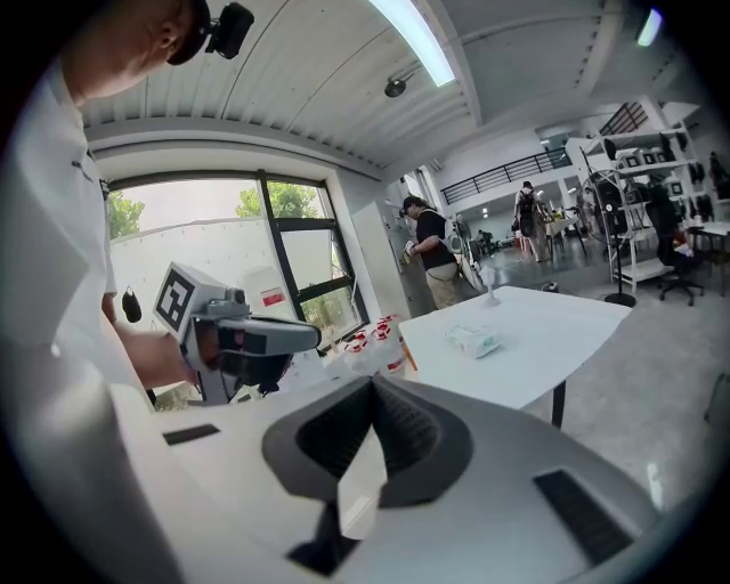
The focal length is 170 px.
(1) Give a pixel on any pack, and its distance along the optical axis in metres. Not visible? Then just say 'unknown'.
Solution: (475, 338), 0.4 metres
